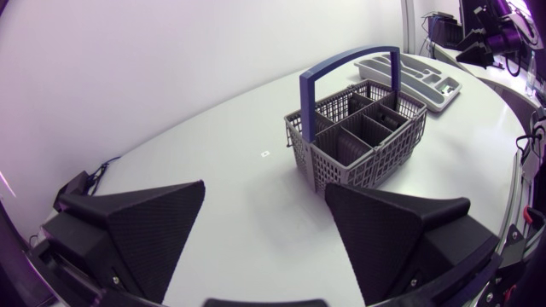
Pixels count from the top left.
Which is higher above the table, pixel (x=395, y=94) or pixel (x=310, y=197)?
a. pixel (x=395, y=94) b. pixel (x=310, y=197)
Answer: a.
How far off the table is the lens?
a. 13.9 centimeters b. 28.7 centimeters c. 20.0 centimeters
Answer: b.
